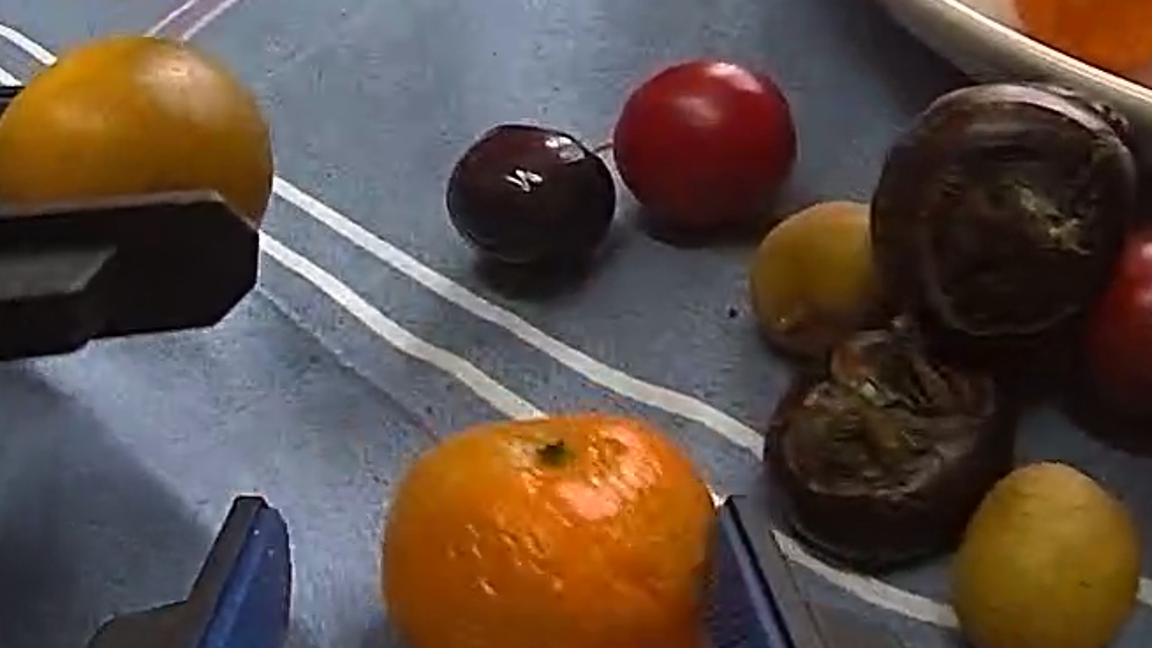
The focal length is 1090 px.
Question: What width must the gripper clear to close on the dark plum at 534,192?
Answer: 1.1 inches

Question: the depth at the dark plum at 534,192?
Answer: 7.3 inches

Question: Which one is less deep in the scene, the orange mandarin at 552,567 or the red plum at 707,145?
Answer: The orange mandarin

